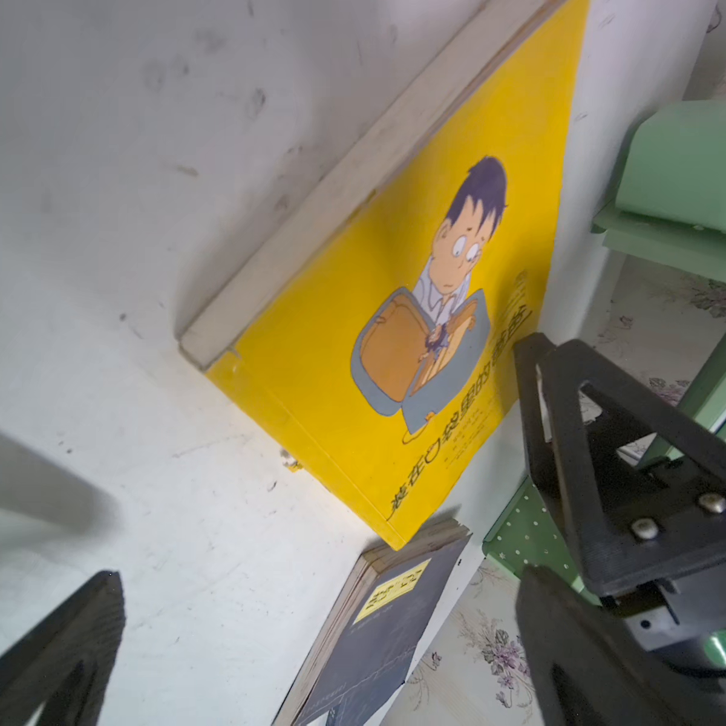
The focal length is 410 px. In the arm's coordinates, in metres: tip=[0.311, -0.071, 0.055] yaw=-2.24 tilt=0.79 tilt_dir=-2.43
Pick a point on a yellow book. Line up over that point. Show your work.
Yellow book: pixel (369, 369)
Spot straight below the gripper: (214, 469)
Gap right in the image ≈ 0.051 m
Gap up in the image ≈ 0.018 m
Image right, in the arm's axes = (cos(yaw), sin(yaw)) = (cos(-2.24), sin(-2.24)) = (-0.620, -0.784)
Image up, in the arm's axes = (-sin(yaw), cos(yaw)) = (0.784, -0.620)
Move = gap right × image right + gap up × image up = 0.051 × (-0.620, -0.784) + 0.018 × (0.784, -0.620) = (-0.018, -0.051) m
New position = tip + move = (0.311, -0.071) + (-0.018, -0.051) = (0.293, -0.122) m
Length of the move = √((-0.018)² + (-0.051)²) = 0.054 m
Lined up before moving (within 0.02 m)? 0.054 ≥ 0.02, so no
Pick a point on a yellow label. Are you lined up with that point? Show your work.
Yellow label: pixel (374, 603)
Spot straight below the gripper: (214, 469)
Gap right in the image ≈ 0.084 m
Gap up in the image ≈ -0.184 m
Image right, in the arm's axes = (cos(yaw), sin(yaw)) = (cos(-2.24), sin(-2.24)) = (-0.620, -0.784)
Image up, in the arm's axes = (-sin(yaw), cos(yaw)) = (0.784, -0.620)
Move = gap right × image right + gap up × image up = 0.084 × (-0.620, -0.784) + (-0.184) × (0.784, -0.620) = (-0.196, 0.048) m
New position = tip + move = (0.311, -0.071) + (-0.196, 0.048) = (0.115, -0.023) m
Length of the move = √((-0.196)² + 0.048²) = 0.202 m
Lined up (within 0.02 m)? 0.202 ≥ 0.02, so no
